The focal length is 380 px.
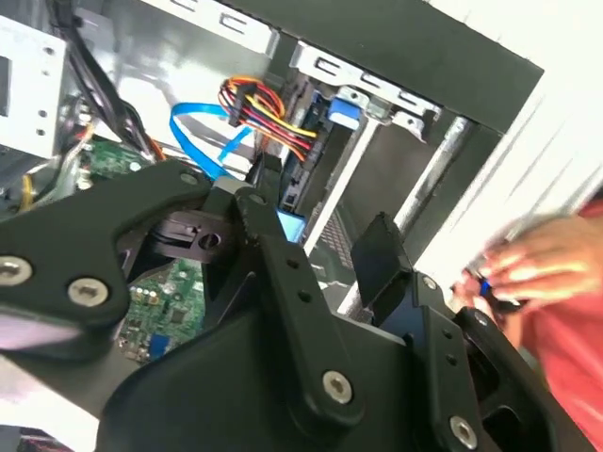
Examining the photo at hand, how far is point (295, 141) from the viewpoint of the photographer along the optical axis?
207 millimetres

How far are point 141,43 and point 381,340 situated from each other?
0.326 meters

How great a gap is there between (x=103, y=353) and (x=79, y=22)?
201 millimetres

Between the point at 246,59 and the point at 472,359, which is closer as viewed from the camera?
the point at 472,359

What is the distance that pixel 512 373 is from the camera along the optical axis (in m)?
0.094

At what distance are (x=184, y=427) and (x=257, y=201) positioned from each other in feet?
0.236

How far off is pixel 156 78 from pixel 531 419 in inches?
13.73

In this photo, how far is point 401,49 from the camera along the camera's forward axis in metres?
0.175

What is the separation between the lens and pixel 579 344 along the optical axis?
62.1 centimetres

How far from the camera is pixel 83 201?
0.260 feet

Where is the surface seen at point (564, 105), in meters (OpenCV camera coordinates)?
(0.274, -0.122, 0.381)

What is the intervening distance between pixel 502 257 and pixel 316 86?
348mm

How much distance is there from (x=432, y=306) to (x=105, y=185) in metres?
0.094

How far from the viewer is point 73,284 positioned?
62 millimetres

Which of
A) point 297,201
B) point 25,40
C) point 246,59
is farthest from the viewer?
point 246,59

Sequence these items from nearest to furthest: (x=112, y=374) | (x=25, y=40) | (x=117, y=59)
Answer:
(x=112, y=374)
(x=25, y=40)
(x=117, y=59)

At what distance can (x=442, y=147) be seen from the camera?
0.681ft

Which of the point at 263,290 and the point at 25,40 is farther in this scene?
the point at 25,40

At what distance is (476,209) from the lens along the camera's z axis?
0.436 m

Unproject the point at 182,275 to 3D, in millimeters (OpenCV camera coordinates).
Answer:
(-130, 57, 415)

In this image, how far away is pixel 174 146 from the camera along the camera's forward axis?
36.1 centimetres

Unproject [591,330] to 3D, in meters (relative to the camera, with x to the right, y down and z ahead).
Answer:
(0.481, 0.175, 0.610)

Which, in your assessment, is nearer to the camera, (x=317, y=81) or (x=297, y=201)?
(x=317, y=81)
